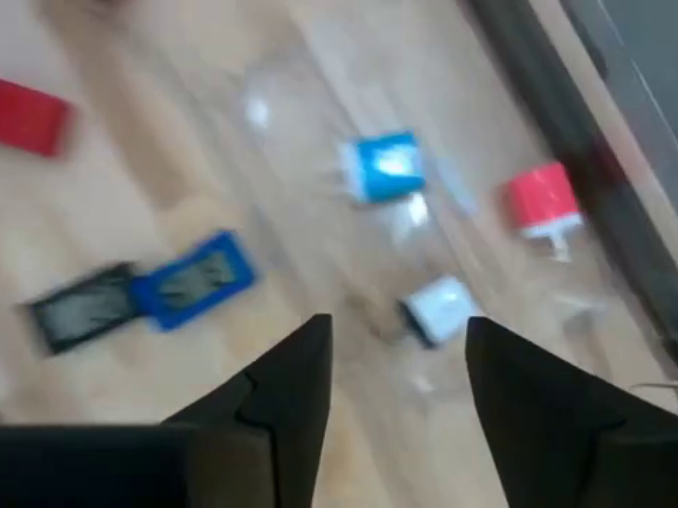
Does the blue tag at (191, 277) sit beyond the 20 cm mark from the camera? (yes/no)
Yes
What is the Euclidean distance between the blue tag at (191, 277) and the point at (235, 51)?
Approx. 13.5 cm
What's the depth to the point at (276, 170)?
Approx. 27.2 cm
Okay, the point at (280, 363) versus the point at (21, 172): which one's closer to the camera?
The point at (280, 363)
